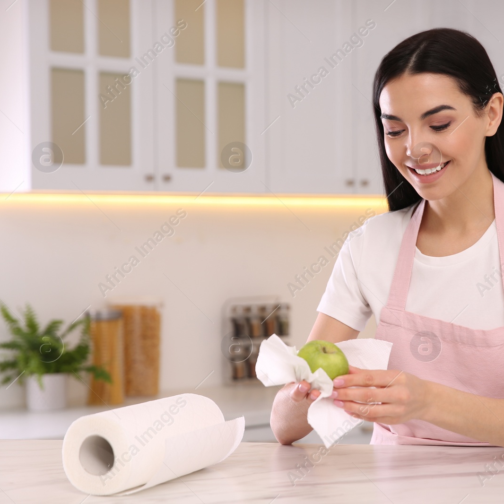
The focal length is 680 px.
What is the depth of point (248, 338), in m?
2.664
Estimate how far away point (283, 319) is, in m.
2.732
